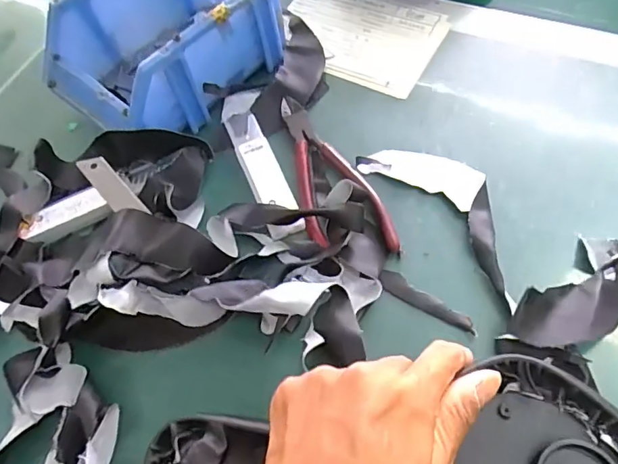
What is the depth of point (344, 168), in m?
0.361
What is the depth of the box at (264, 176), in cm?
36.7
